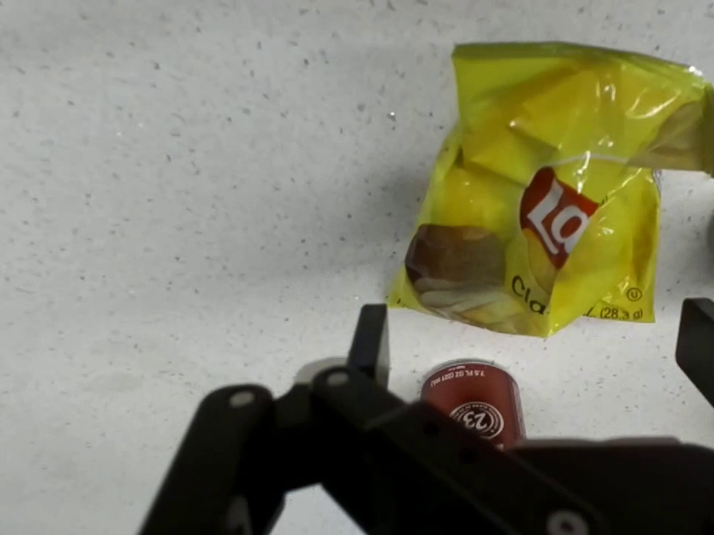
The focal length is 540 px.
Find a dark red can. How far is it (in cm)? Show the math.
Position in the image: (471, 388)
Endpoints: (437, 368), (523, 422)
Apparent span = sqrt((523 - 437)^2 + (422 - 368)^2) = 102 px
Physical span: about 5.4 cm
Distance = focal length * physical span / apparent span = 540 * 5.4 / 102 = 28.6 cm
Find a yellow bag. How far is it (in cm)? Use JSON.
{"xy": [531, 253], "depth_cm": 19.7}
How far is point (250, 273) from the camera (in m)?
0.262
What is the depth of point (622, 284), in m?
0.236
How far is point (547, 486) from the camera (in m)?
0.075
